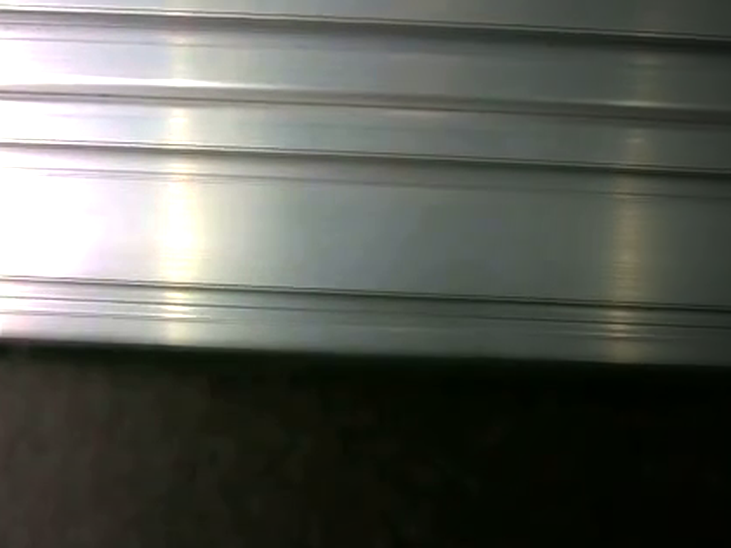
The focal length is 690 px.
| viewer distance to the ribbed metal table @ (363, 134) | 19.7 cm. |
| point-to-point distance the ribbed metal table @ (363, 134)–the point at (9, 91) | 10.4 cm. |
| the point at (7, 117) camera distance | 19.9 cm. |
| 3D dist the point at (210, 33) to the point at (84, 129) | 4.6 cm. |
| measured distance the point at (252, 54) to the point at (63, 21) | 5.7 cm. |
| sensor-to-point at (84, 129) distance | 19.8 cm. |
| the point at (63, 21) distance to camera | 20.1 cm. |
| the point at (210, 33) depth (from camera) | 20.1 cm. |
